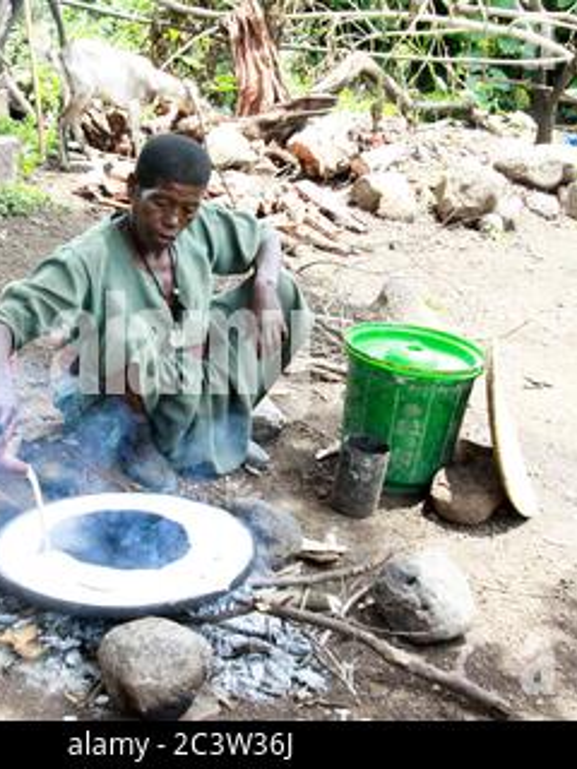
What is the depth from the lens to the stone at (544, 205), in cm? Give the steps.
Edges: (523, 199), (561, 210)
Real size parallel to the image plane ≈ 31.9 cm
Size in pixels = √((561 − 523)² + (210 − 199)²) = 40 px
Focal length ≈ 1000 px
Depth = focal length × real size ÷ size in pixels = 1000 × 31.9 ÷ 40 = 797.5 cm
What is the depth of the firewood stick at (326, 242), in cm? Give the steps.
Edges: (296, 228), (349, 255)
Real size parallel to the image plane ≈ 41.8 cm
Size in pixels = √((349 − 296)² + (255 − 228)²) = 59 px
Depth = focal length × real size ÷ size in pixels = 1000 × 41.8 ÷ 59 = 708.5 cm
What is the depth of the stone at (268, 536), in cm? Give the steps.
Edges: (238, 497), (278, 568)
Real size parallel to the image plane ≈ 27.0 cm
Size in pixels = √((278 − 238)² + (568 − 497)²) = 81 px
Depth = focal length × real size ÷ size in pixels = 1000 × 27.0 ÷ 81 = 333.3 cm
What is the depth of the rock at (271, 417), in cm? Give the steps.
Edges: (267, 396), (267, 444)
Real size parallel to the image plane ≈ 20.2 cm
Size in pixels = 444 − 396 = 48 px
Depth = focal length × real size ÷ size in pixels = 1000 × 20.2 ÷ 48 = 420.8 cm
